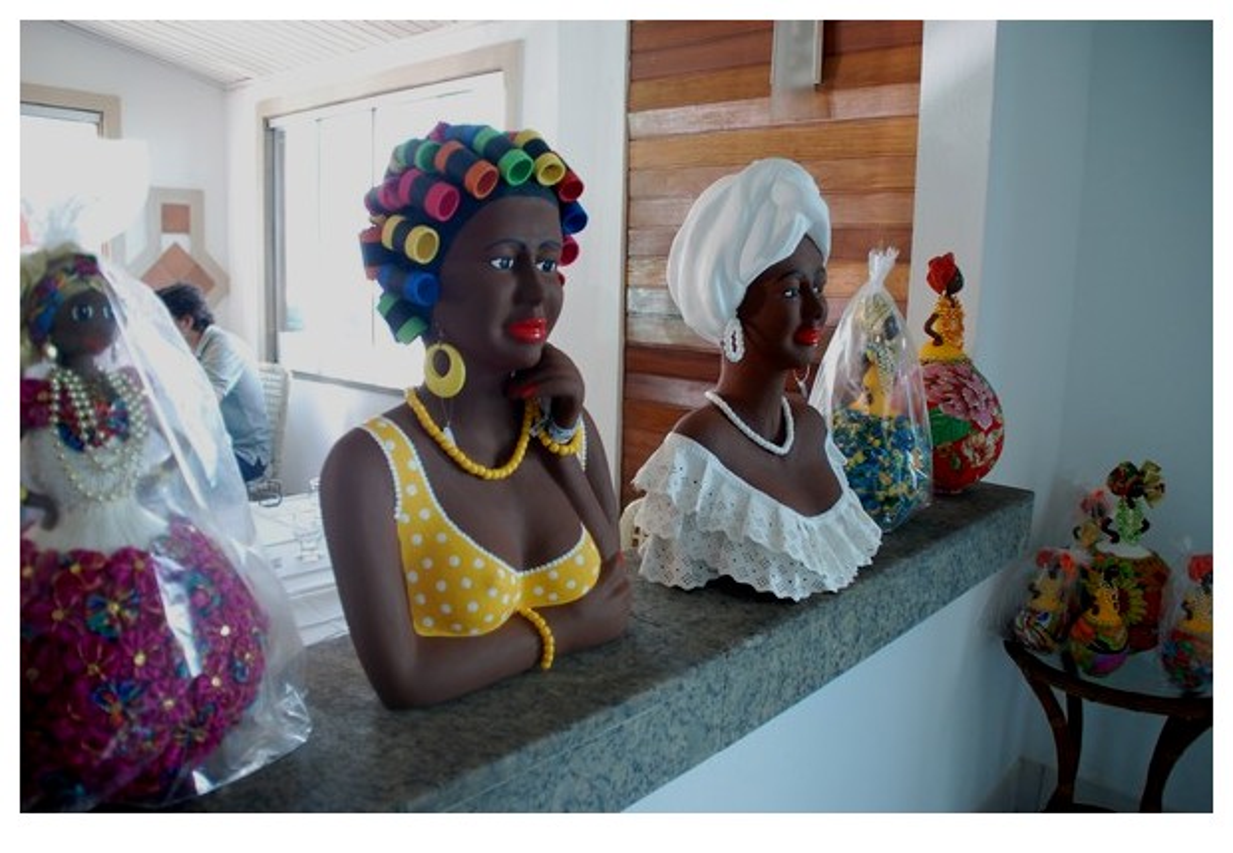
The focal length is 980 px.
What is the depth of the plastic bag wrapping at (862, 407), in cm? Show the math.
Edge pixels: (871, 251), (924, 507)
Physical size ≈ 35.9 cm
Size in pixels = sqrt((924 - 871)^2 + (507 - 251)^2) = 261 px
Distance = focal length * physical size / size in pixels = 980 * 35.9 / 261 = 134.8 cm
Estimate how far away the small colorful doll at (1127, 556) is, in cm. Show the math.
Edge pixels: (1162, 471), (1129, 651)
Physical size ≈ 31.4 cm
Size in pixels = sqrt((1162 - 1129)^2 + (651 - 471)^2) = 183 px
Distance = focal length * physical size / size in pixels = 980 * 31.4 / 183 = 168.2 cm
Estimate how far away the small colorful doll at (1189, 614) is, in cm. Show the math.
Edge pixels: (1190, 554), (1190, 693)
Physical size ≈ 22.9 cm
Size in pixels = 693 - 554 = 139 px
Distance = focal length * physical size / size in pixels = 980 * 22.9 / 139 = 161.5 cm
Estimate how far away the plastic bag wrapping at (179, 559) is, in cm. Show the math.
Edge pixels: (79, 245), (79, 810)
Physical size ≈ 33.6 cm
Size in pixels = 810 - 245 = 565 px
Distance = focal length * physical size / size in pixels = 980 * 33.6 / 565 = 58.3 cm
